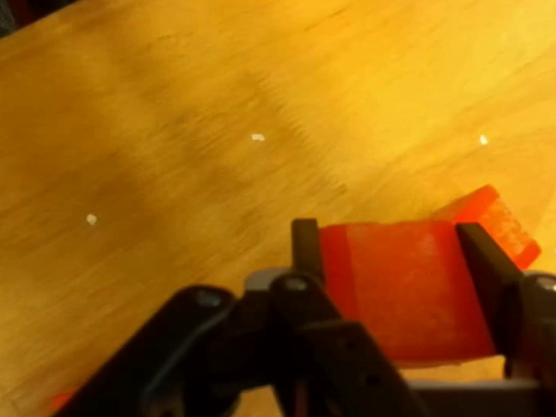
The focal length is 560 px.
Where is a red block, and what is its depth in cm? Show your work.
Position in the image: (411, 292)
Opposite edges: (420, 220), (457, 363)
Size in pixels = √((457 - 420)² + (363 - 220)²) = 148 px
Real size ≈ 4.1 cm
Distance from the camera = focal length · real size / size in pixels = 560 · 4.1 / 148 = 15.5 cm
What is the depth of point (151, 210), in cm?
24.6
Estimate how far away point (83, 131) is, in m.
0.25
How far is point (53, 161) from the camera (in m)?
0.24
